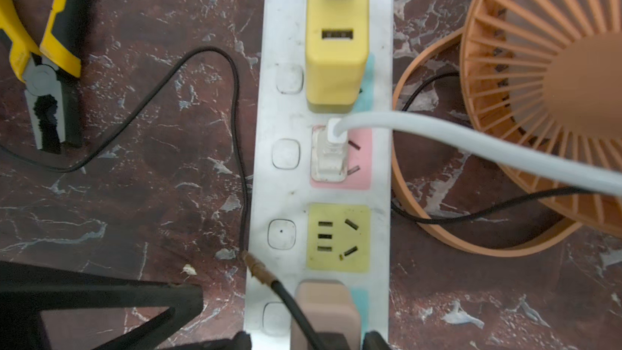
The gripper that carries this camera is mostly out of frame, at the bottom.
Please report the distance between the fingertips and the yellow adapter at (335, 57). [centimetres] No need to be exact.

10 cm

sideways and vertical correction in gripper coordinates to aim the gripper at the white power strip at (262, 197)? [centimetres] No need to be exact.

3 cm left / 3 cm up

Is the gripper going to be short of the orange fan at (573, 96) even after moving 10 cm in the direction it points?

no

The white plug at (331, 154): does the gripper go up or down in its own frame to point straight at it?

up

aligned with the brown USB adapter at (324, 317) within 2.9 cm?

yes

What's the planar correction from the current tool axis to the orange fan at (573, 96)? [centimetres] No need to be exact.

12 cm right / 8 cm up

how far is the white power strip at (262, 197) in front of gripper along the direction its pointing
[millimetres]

65 mm

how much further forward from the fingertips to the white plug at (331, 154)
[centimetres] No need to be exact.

6 cm

